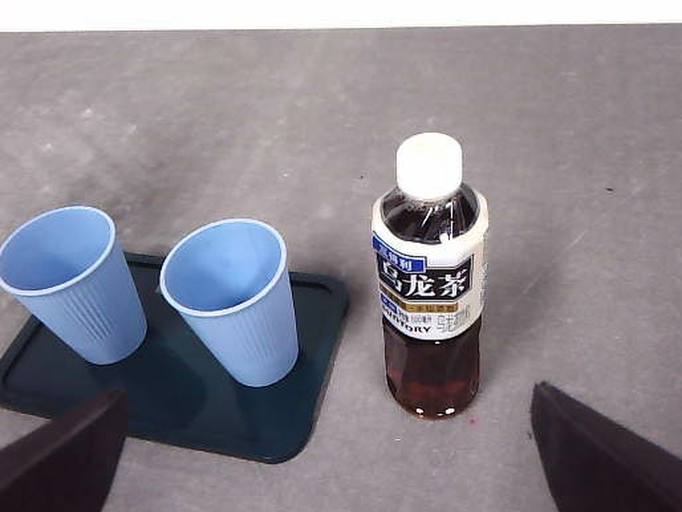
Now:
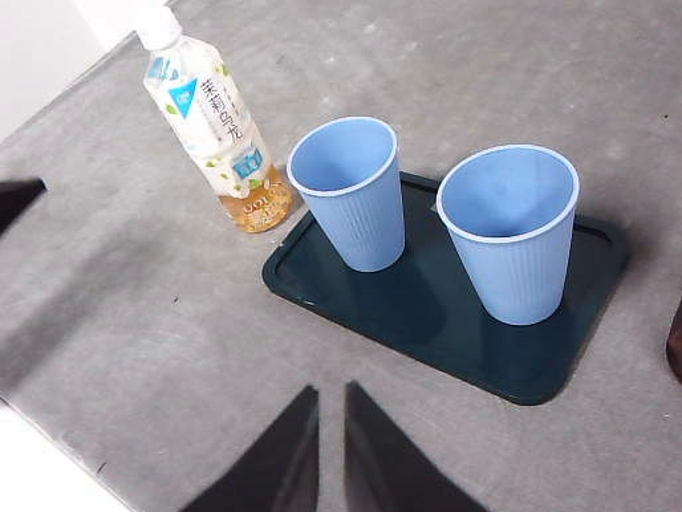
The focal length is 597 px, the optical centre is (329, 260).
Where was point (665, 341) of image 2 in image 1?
[385, 373]
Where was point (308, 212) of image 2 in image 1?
[31, 313]
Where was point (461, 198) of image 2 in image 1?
[186, 276]
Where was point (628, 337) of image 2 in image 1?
[357, 376]
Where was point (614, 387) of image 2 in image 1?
[353, 425]
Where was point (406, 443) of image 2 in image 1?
on the gripper
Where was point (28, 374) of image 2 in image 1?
out of view
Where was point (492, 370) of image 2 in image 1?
[246, 436]
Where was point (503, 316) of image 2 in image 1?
[250, 380]
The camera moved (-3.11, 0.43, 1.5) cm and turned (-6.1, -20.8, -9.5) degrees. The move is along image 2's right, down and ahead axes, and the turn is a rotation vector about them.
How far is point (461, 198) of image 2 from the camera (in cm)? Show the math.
Same point in image 1: (186, 276)
Lens distortion: small
Without the rotation = (186, 276) rotated by (6.1, 20.8, 9.5) degrees = (410, 207)
Disparity in x = 410 − 461 = -51 px
Pixels from centre = 410 − 329 = 81 px
Depth = (focal length × move right − pixels from centre × move ahead) / disparity = (597 × (-3.11) − 81 × 1.5) / (-51) = (-1856.67 − 121.5) / (-51) = -1978.17 / (-51) = 38.8 cm
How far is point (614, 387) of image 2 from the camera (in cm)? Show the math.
Same point in image 1: (353, 425)
Lens distortion: small
Without the rotation = (353, 425) rotated by (6.1, 20.8, 9.5) degrees = (554, 388)
Disparity in x = 554 − 614 = -60 px
Pixels from centre = 554 − 329 = 225 px
Depth = (focal length × move right − pixels from centre × move ahead) / disparity = (597 × (-3.11) − 225 × 1.5) / (-60) = (-1856.67 − 337.5) / (-60) = -2194.17 / (-60) = 36.6 cm
